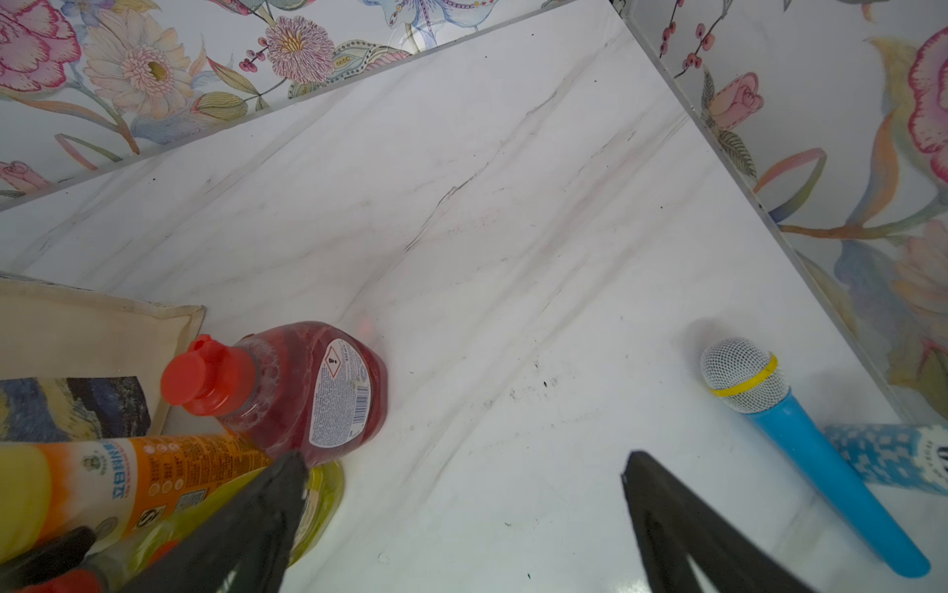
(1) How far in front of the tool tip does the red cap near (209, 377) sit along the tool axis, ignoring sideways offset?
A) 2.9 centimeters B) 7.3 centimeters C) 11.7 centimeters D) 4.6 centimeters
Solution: D
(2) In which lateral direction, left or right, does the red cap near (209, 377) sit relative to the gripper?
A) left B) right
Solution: A
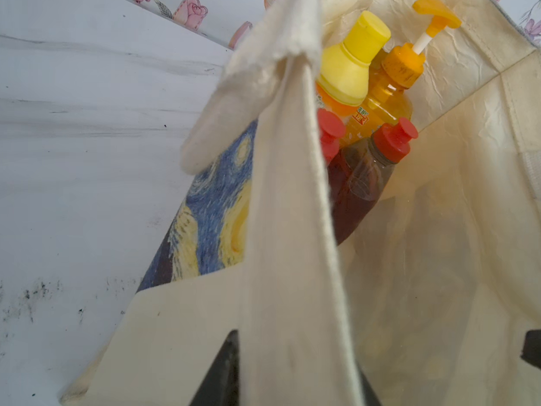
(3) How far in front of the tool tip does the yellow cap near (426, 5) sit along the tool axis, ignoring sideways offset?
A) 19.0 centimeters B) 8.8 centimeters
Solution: A
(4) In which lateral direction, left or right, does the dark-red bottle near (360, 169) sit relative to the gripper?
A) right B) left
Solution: A
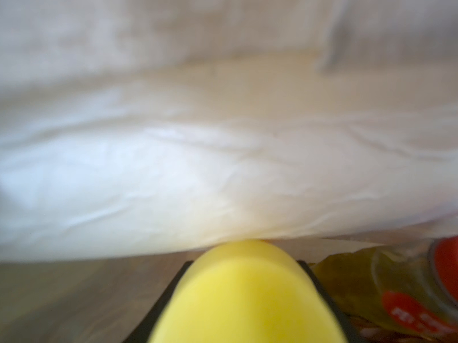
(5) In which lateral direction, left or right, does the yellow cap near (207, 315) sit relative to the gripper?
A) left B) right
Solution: A
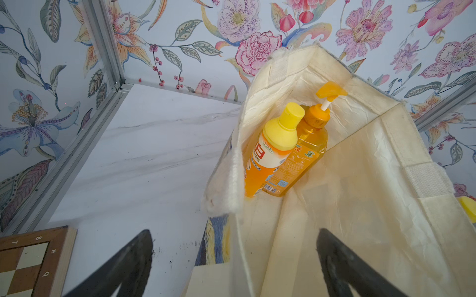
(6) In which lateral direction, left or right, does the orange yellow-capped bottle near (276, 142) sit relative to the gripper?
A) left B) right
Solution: B
